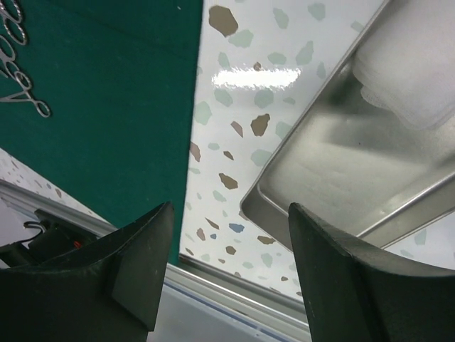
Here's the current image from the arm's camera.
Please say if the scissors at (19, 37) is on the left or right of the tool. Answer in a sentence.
The side of the gripper that the scissors at (19, 37) is on is the left.
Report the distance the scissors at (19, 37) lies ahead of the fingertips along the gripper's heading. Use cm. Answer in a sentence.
Depth-wise, along the approach, the scissors at (19, 37) lie in front of the fingers by 20.8 cm.
